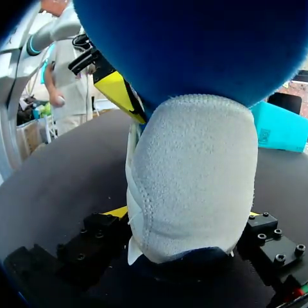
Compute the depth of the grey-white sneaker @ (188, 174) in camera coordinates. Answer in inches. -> I'd say 1.9in.
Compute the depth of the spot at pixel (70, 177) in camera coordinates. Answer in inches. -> I'd say 7.9in.
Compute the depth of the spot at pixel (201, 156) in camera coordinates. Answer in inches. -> I'd say 1.8in.
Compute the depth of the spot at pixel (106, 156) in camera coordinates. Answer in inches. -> I'd say 10.6in.
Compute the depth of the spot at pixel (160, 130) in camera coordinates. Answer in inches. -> I'd say 2.1in.
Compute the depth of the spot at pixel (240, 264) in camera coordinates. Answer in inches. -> I'd say 2.9in.
